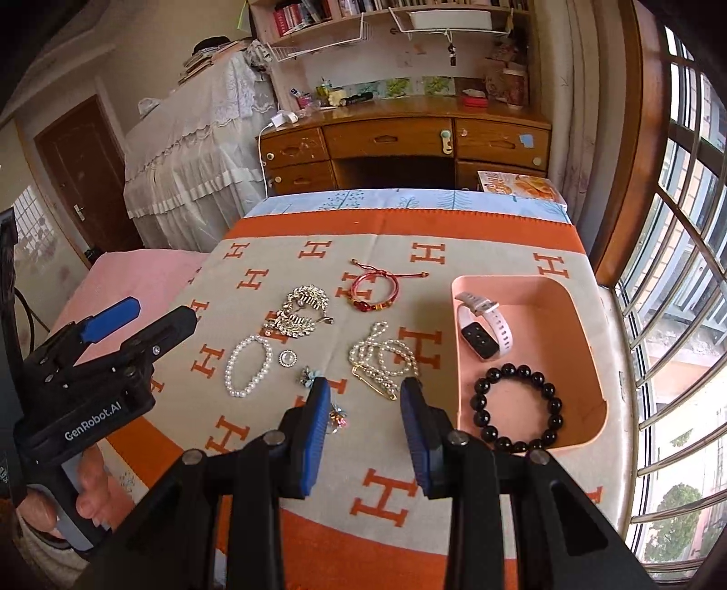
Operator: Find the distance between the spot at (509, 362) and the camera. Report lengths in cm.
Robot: The camera is 22.9 centimeters from the spot at (509, 362).
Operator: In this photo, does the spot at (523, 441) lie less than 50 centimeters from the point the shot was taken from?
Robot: Yes
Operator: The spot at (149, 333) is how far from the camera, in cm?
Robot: The spot at (149, 333) sits about 11.3 centimeters away.
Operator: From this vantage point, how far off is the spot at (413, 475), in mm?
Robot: Somewhere near 198 millimeters.
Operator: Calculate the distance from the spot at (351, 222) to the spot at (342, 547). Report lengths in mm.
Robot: It comes to 442 millimeters.
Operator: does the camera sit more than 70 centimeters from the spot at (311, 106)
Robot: Yes
